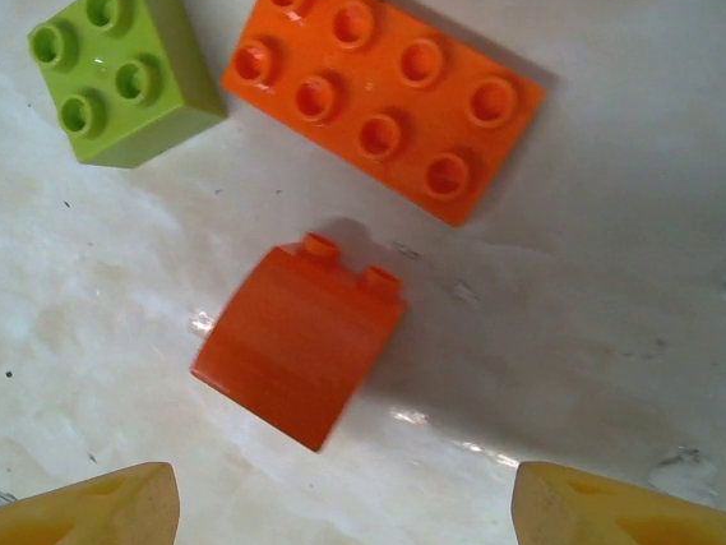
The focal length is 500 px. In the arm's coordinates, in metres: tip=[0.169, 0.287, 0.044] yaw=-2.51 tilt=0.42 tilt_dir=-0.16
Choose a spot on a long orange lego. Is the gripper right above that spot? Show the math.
Long orange lego: pixel (383, 95)
Spot straight below the gripper: (386, 416)
Offset right in the picture ~ 0.001 m
Offset up in the picture ~ 0.075 m
Picture right, in the arm's axes = (cos(yaw), sin(yaw)) = (cos(-2.51), sin(-2.51)) = (-0.807, -0.590)
Picture up, in the arm's axes = (-sin(yaw), cos(yaw)) = (0.590, -0.807)
Move = offset right * picture right + offset up * picture up = 0.001 * (-0.807, -0.590) + 0.075 * (0.590, -0.807) = (0.043, -0.061) m
New position = tip + move = (0.169, 0.287) + (0.043, -0.061) = (0.212, 0.226) m
Length of the move = sqrt(0.043**2 + (-0.061)**2) = 0.075 m
Lined up (within 0.02 m)? 0.075 >= 0.02, so no
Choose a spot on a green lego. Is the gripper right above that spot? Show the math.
Green lego: pixel (123, 69)
Spot straight below the gripper: (386, 416)
Offset right in the picture ~ -0.051 m
Offset up in the picture ~ 0.081 m
Picture right, in the arm's axes = (cos(yaw), sin(yaw)) = (cos(-2.51), sin(-2.51)) = (-0.807, -0.590)
Picture up, in the arm's axes = (-sin(yaw), cos(yaw)) = (0.590, -0.807)
Move = offset right * picture right + offset up * picture up = -0.051 * (-0.807, -0.590) + 0.081 * (0.590, -0.807) = (0.089, -0.035) m
New position = tip + move = (0.169, 0.287) + (0.089, -0.035) = (0.258, 0.252) m
Length of the move = sqrt(0.089**2 + (-0.035)**2) = 0.096 m
Lined up (within 0.02 m)? 0.096 >= 0.02, so no
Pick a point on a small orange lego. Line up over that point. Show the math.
Small orange lego: pixel (300, 343)
Spot straight below the gripper: (386, 416)
Offset right in the picture ~ -0.012 m
Offset up in the picture ~ 0.025 m
Picture right, in the arm's axes = (cos(yaw), sin(yaw)) = (cos(-2.51), sin(-2.51)) = (-0.807, -0.590)
Picture up, in the arm's axes = (-sin(yaw), cos(yaw)) = (0.590, -0.807)
Move = offset right * picture right + offset up * picture up = -0.012 * (-0.807, -0.590) + 0.025 * (0.590, -0.807) = (0.024, -0.013) m
New position = tip + move = (0.169, 0.287) + (0.024, -0.013) = (0.193, 0.274) m
Length of the move = sqrt(0.024**2 + (-0.013)**2) = 0.027 m
Lined up before the move (within 0.02 m)? 0.027 >= 0.02, so no
